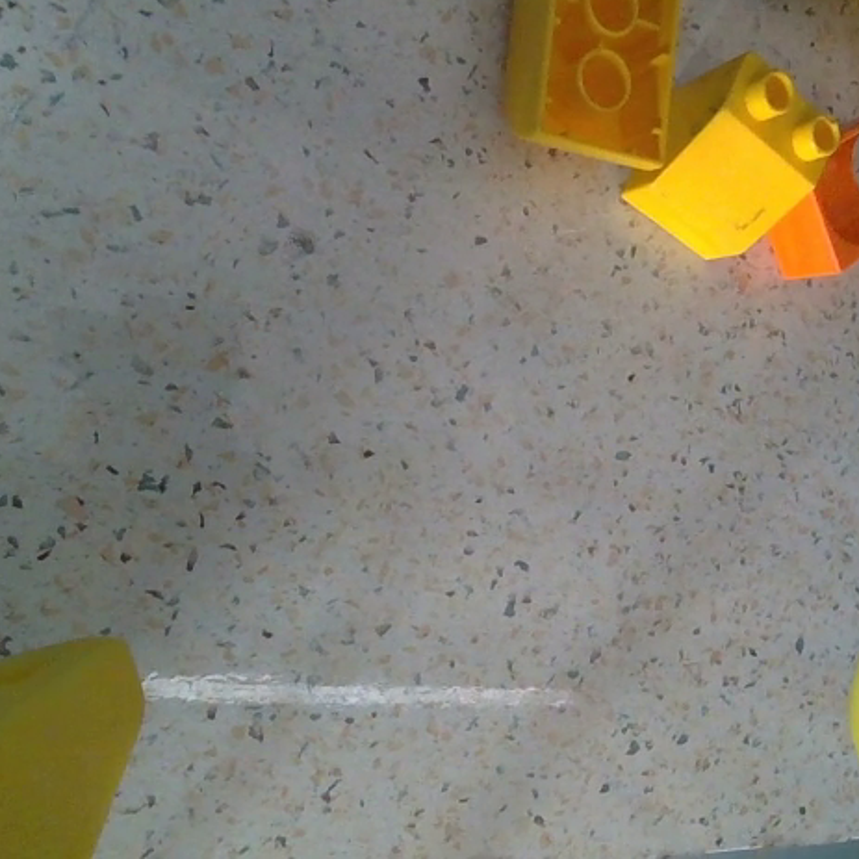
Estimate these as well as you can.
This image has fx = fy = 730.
Input: If the yellow plate seen at column 598, row 52 stays put, which way does the yellow cube seen at column 733, row 151 go to reach it, right or left? Return JSON.
Output: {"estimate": "left"}
Input: Is 4 cm of forward travel too little to carry the fingertips to the point where they line up with the yellow plate seen at column 598, row 52? Return JSON.
Output: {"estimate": true}
